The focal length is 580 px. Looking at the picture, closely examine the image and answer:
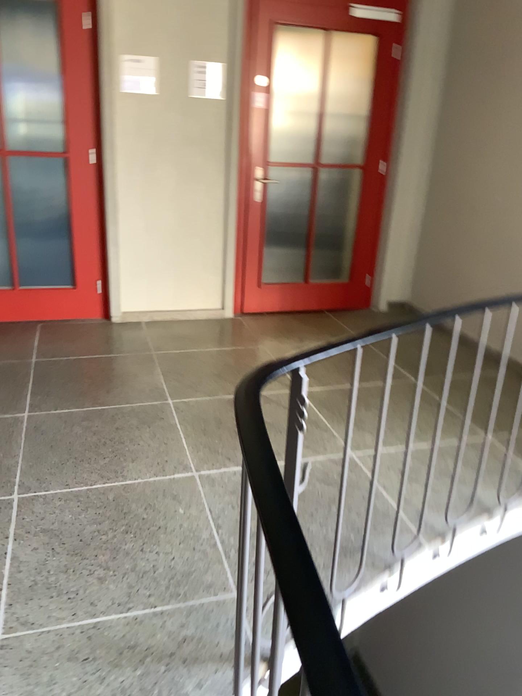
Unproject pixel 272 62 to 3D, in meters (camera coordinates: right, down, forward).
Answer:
(0.07, -1.91, 3.94)

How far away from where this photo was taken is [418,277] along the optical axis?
183 inches

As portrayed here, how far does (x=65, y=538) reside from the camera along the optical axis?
2020 millimetres

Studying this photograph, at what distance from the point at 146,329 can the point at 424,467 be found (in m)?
2.23

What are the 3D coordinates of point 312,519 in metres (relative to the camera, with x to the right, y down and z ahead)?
(0.19, 0.65, 2.20)

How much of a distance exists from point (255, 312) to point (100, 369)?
58.8 inches

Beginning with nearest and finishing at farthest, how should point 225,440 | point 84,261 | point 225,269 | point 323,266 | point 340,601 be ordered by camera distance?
point 340,601, point 225,440, point 84,261, point 225,269, point 323,266

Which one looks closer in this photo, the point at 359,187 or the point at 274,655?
the point at 274,655

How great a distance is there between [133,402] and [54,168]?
5.80 ft

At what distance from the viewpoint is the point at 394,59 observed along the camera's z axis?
4070 millimetres

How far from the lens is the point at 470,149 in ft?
13.1

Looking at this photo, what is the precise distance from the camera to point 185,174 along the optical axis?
392 centimetres

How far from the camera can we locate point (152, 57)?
3609 millimetres

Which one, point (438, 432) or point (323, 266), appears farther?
point (323, 266)

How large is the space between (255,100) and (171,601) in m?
3.25

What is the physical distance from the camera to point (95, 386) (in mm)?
3119

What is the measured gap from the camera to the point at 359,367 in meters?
2.43

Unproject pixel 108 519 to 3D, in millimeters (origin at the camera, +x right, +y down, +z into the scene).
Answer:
(-559, 632, 2127)

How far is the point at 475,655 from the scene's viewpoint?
4059 mm

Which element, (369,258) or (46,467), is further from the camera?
(369,258)

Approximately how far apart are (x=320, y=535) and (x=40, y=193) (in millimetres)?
2863

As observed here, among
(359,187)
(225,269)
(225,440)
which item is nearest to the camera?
(225,440)

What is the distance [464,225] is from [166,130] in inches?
83.8
